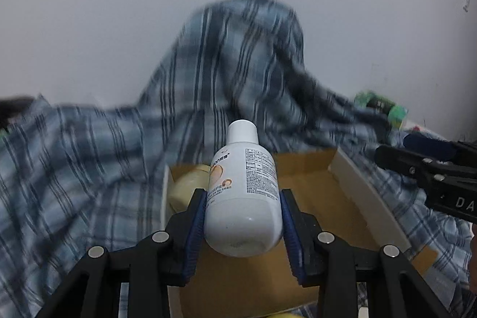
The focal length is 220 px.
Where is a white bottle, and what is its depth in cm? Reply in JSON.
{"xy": [243, 182], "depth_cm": 10.3}
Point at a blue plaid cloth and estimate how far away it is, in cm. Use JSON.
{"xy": [61, 164], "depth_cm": 22.0}
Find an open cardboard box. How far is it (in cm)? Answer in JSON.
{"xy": [316, 193], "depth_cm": 28.6}
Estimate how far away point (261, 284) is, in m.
0.18
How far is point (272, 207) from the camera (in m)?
0.10
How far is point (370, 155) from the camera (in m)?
0.33
